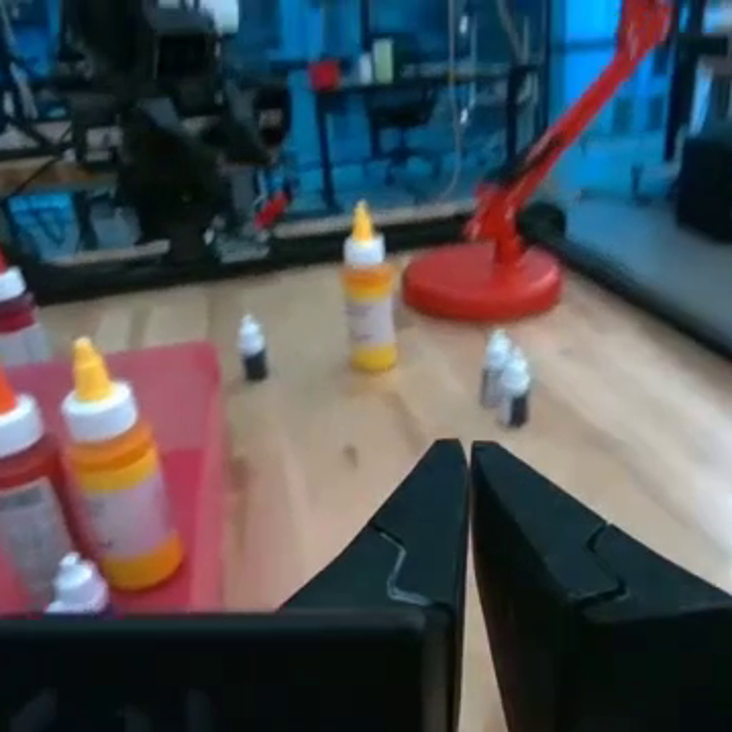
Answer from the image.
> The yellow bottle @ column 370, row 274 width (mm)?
35 mm
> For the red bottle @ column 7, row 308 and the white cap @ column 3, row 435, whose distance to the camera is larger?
The red bottle
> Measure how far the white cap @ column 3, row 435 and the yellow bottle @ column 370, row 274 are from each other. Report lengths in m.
0.260 m
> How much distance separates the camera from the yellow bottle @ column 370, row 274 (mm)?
465 mm
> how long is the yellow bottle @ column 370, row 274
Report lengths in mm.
118 mm
